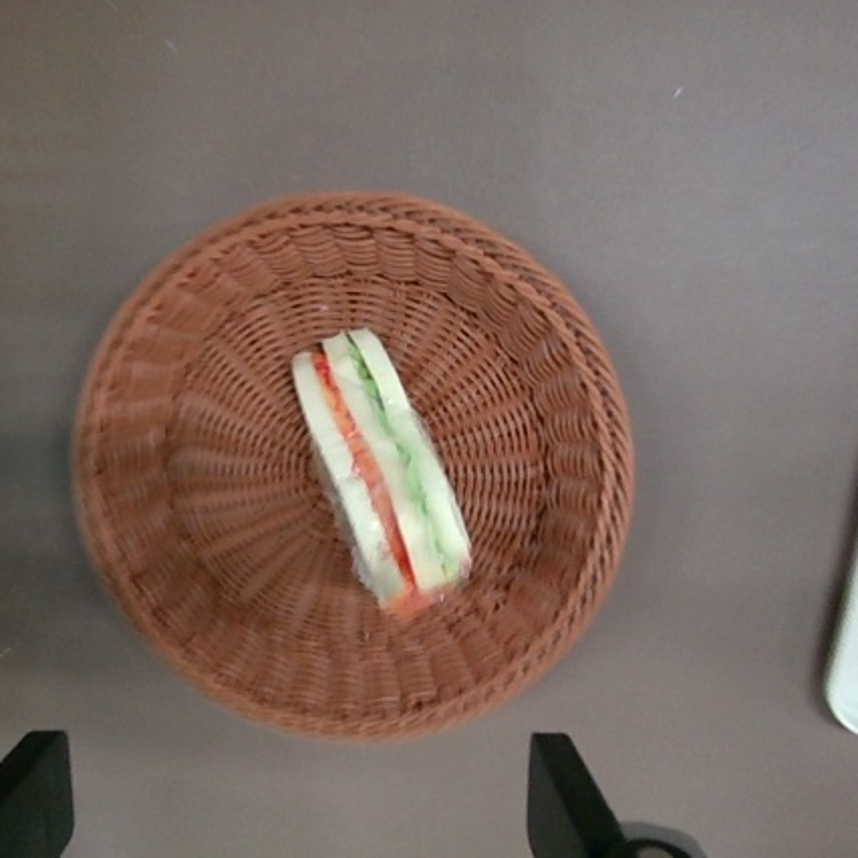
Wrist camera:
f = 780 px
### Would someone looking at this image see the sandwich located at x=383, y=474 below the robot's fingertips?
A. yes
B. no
B

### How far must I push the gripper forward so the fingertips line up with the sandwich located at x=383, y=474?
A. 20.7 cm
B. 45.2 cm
A

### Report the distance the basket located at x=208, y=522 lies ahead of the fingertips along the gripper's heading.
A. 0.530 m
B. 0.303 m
B

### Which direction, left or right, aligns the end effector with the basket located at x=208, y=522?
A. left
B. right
A

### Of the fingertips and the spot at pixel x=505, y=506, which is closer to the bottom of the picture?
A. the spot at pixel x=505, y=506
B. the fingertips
B

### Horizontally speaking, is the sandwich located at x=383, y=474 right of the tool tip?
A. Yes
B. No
A

